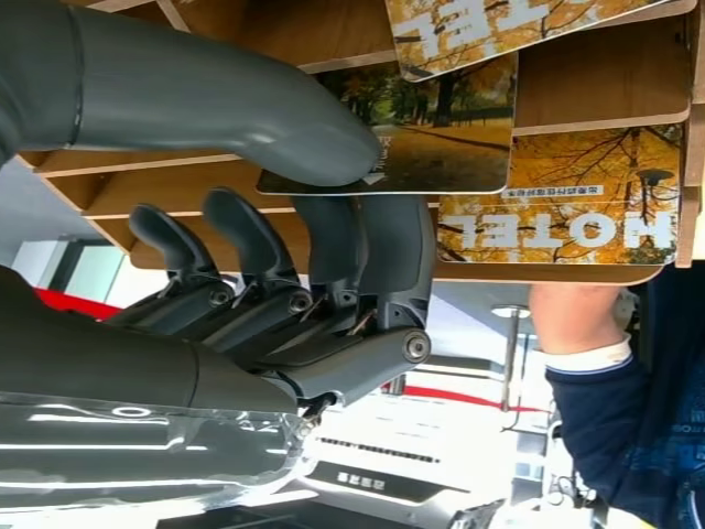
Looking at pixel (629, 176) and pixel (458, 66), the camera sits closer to pixel (458, 66).
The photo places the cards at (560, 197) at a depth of 15 centimeters.
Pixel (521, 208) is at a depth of 16 centimeters.
